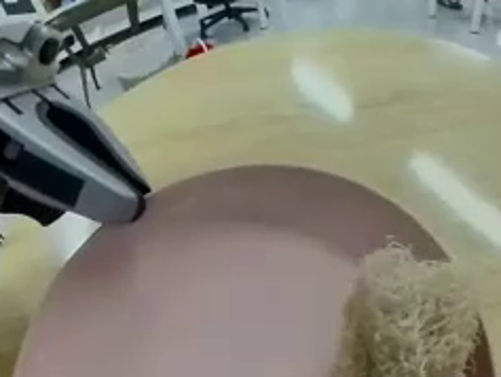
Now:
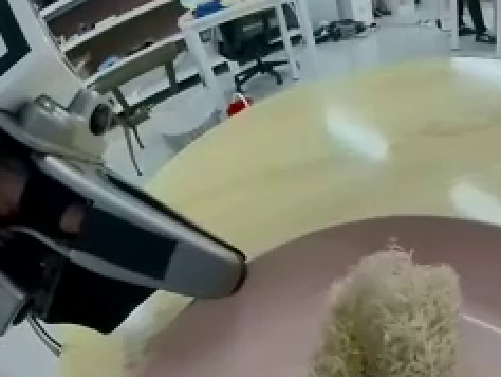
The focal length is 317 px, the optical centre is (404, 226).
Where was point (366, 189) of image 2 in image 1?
[248, 156]
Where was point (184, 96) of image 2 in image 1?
[144, 37]
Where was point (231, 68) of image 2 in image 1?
[198, 11]
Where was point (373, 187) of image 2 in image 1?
[254, 155]
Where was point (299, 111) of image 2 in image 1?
[218, 72]
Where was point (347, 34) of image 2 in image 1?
out of view
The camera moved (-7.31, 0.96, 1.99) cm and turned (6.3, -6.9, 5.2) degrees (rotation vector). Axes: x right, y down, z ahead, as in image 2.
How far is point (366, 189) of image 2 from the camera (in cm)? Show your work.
Match in image 1: (248, 156)
Lens distortion: too large to triangulate
Depth by eye ~ 24.5 cm
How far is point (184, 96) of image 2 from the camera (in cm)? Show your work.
Match in image 1: (144, 37)
Lens distortion: too large to triangulate
Depth by eye ~ 162.7 cm
